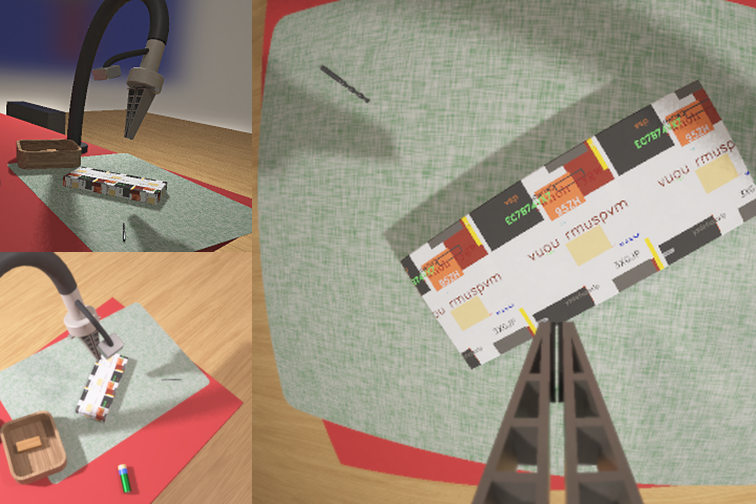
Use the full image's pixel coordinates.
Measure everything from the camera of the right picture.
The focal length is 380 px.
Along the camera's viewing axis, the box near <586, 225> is 22 centimeters out.
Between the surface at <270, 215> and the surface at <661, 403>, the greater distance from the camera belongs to the surface at <270, 215>.
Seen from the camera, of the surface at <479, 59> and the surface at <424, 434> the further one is the surface at <424, 434>.
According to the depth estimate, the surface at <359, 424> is 32 centimeters from the camera.
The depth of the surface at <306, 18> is 26 centimeters.
